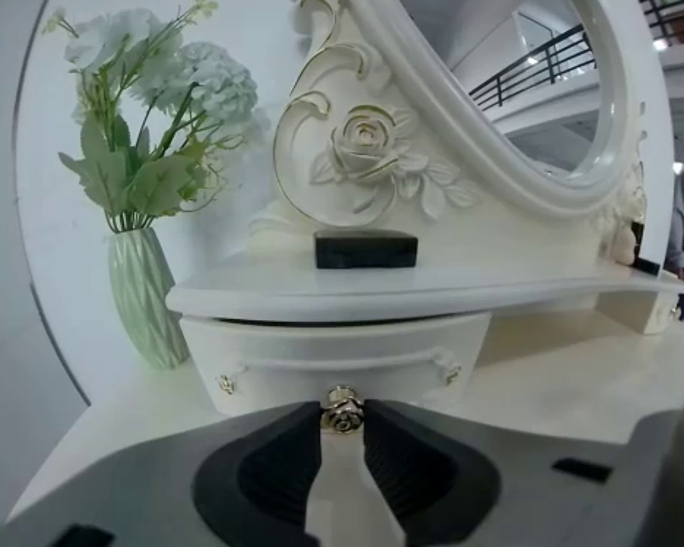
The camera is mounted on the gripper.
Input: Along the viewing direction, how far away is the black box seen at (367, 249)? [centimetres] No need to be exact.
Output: 13 centimetres from the camera.
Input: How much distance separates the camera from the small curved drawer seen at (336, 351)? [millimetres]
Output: About 100 millimetres from the camera.
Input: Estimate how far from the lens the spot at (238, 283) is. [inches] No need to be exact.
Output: 4 inches from the camera.
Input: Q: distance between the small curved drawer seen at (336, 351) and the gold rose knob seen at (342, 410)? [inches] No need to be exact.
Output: I'd say 1 inch.
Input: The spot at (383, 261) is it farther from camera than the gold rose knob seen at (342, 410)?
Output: Yes
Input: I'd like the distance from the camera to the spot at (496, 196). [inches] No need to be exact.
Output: Approximately 8 inches.
